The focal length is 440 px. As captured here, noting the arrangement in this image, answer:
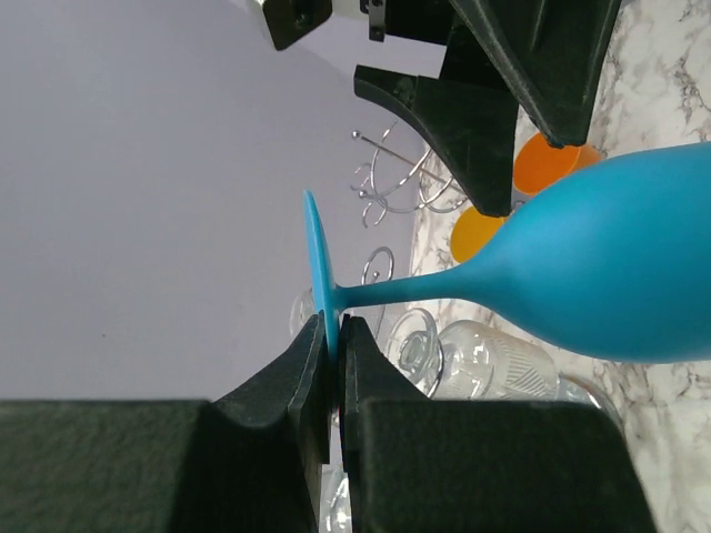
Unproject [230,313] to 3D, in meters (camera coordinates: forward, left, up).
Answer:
(0.684, 0.202, -0.066)

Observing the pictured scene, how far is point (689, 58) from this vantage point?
0.551 metres

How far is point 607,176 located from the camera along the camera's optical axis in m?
0.140

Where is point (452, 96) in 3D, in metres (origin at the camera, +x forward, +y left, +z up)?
(0.254, -0.055, 0.103)

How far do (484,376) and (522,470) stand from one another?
270 millimetres

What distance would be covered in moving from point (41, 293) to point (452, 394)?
0.537 metres

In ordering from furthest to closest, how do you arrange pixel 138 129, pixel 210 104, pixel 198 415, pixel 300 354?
pixel 210 104, pixel 138 129, pixel 300 354, pixel 198 415

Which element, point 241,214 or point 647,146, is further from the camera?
point 241,214

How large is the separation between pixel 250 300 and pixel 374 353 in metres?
0.628

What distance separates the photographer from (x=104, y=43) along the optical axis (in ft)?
2.111

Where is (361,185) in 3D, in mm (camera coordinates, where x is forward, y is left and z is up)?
(880, -5, 174)

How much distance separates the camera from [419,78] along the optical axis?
0.841 feet

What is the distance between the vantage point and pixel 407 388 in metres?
0.086

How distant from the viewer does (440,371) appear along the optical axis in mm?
270

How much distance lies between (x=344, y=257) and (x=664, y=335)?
710 mm

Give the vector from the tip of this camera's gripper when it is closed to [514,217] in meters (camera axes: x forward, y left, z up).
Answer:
(0.007, -0.063, 0.039)

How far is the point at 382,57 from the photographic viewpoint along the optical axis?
2.845ft

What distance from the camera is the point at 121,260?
0.607m

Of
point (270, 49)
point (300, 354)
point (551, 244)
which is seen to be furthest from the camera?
point (270, 49)

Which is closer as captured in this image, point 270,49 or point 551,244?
point 551,244

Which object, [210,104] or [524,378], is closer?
[524,378]

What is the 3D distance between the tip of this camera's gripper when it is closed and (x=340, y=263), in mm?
673

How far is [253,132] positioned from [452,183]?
0.393 metres

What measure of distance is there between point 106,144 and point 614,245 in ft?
2.237

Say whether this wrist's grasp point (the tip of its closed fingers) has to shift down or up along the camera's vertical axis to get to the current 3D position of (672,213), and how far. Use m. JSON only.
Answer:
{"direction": "up", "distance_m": 0.036}

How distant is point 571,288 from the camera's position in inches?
5.35

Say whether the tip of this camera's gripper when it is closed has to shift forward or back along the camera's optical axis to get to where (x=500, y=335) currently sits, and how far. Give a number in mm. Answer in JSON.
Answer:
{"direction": "forward", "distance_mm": 158}
